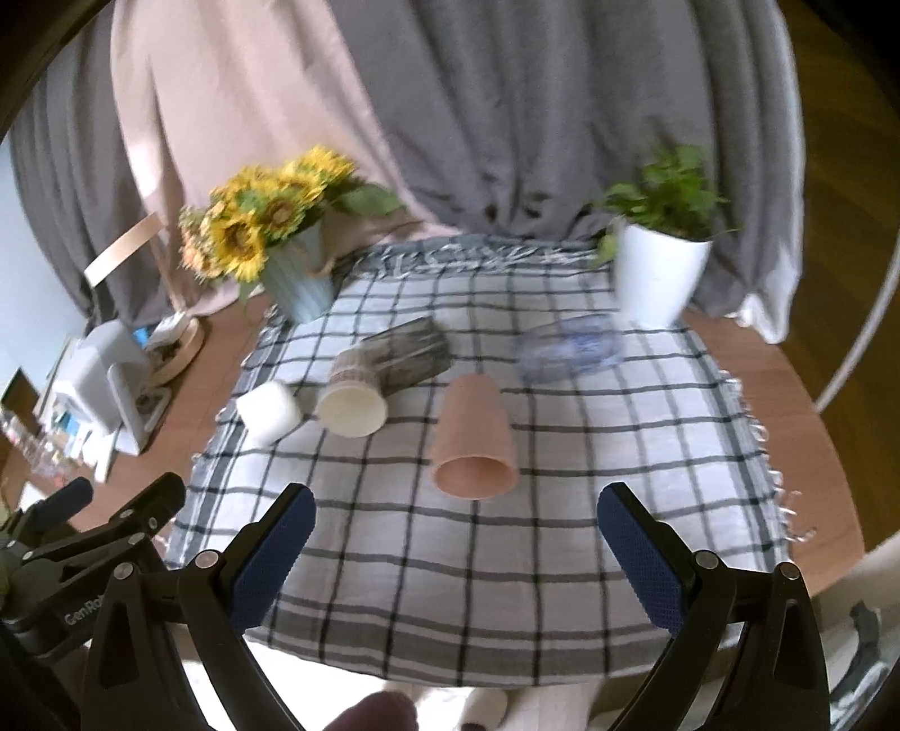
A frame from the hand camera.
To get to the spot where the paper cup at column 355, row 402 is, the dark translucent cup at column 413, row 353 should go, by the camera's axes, 5.8 cm to the left, 5.4 cm down and 4.2 cm back.
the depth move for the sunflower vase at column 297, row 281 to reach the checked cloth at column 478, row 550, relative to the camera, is closer
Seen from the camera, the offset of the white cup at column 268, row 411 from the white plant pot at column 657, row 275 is 48.3 cm to the left, 17.6 cm down and 3.2 cm back.
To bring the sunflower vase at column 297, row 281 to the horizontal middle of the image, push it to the right.
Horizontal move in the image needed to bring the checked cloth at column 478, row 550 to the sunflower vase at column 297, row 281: left.
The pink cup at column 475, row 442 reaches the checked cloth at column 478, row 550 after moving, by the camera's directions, 0.4 cm to the right, 10.2 cm down and 0.4 cm forward.
